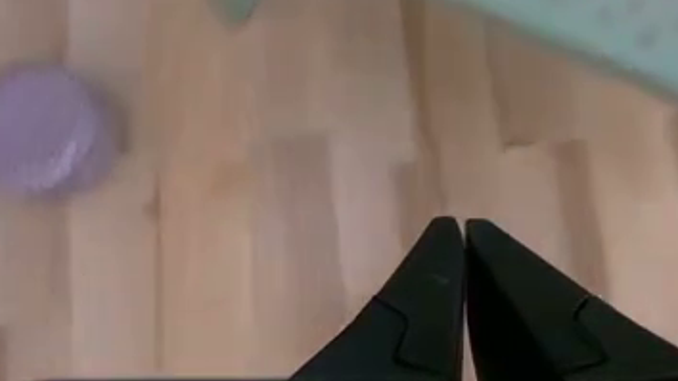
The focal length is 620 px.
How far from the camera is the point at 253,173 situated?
12.76 inches

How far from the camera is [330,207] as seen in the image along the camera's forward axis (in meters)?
0.32

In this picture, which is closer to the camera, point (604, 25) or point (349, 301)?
point (604, 25)

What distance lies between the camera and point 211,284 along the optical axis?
0.32 meters

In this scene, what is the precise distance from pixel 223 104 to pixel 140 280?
0.10 metres

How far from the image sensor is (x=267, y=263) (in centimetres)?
31.8

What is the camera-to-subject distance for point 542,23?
0.18 m

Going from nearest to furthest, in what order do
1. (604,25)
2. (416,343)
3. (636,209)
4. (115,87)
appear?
(416,343) → (604,25) → (636,209) → (115,87)

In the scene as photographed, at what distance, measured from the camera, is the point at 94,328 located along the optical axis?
324 millimetres

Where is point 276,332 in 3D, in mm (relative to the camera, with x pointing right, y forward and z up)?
(-29, 314, -68)

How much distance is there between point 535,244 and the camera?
1.003 feet

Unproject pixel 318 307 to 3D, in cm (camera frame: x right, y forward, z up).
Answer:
(-0.9, 31.3, -5.7)

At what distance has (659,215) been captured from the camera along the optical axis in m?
0.30

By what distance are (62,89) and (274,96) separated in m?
0.10

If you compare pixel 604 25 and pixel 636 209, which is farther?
pixel 636 209

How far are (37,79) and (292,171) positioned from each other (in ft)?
0.41

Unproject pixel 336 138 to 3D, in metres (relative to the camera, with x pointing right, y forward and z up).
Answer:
(-0.001, 0.322, 0.027)

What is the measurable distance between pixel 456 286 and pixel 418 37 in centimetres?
26.3

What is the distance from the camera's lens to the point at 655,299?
29.7 cm

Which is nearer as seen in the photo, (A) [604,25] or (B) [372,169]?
(A) [604,25]

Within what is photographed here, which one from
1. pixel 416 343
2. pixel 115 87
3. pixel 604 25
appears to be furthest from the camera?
pixel 115 87

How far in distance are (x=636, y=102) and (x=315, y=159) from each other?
17.0 cm

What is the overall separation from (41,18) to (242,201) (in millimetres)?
149
